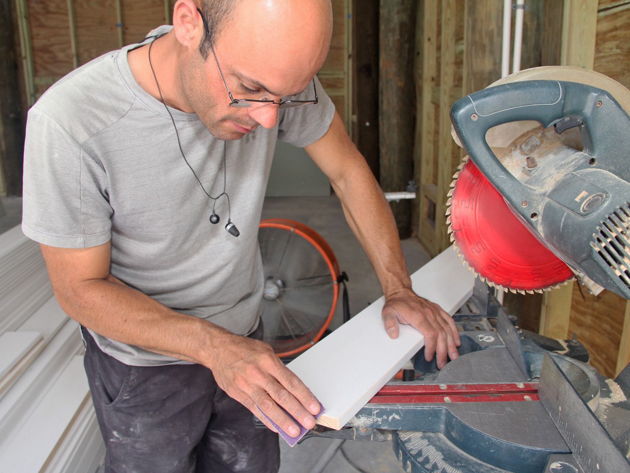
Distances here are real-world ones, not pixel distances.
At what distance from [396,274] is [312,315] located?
1391mm

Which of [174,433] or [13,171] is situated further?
[13,171]

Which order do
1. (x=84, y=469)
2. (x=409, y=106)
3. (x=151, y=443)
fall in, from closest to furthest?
1. (x=151, y=443)
2. (x=84, y=469)
3. (x=409, y=106)

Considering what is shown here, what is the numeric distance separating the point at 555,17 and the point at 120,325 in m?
1.78

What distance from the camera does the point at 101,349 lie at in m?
1.48

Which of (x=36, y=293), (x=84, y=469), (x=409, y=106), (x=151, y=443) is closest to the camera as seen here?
(x=151, y=443)

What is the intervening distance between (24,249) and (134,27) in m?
4.63

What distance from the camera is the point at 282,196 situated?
6976mm

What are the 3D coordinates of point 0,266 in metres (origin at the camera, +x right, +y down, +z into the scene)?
(-1.46, 0.14, 2.48)

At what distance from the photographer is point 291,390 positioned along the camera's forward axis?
1030mm

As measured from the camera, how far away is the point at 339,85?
683 cm

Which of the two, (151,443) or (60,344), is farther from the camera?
(60,344)

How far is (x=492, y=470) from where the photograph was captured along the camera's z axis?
3.25 feet

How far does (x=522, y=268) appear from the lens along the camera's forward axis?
108 centimetres

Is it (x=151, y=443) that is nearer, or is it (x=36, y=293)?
(x=151, y=443)

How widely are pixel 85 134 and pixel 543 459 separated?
3.69 feet

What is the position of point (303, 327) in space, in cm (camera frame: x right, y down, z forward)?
(-6, 50, 294)

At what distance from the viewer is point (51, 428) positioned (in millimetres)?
2036

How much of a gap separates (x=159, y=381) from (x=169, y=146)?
2.14 feet

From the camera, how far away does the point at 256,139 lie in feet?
5.06

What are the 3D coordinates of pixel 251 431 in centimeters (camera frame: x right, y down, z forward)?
(-20, 60, 165)

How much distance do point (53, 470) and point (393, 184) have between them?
12.2 ft

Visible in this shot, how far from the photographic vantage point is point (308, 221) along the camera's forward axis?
592 cm
